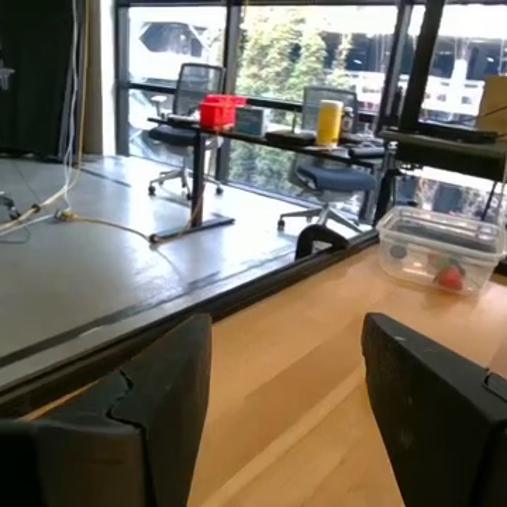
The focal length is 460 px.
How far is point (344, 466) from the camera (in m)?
0.322
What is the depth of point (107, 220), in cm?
329.7
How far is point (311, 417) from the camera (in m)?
0.365
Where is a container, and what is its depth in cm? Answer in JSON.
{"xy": [442, 252], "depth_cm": 59.3}
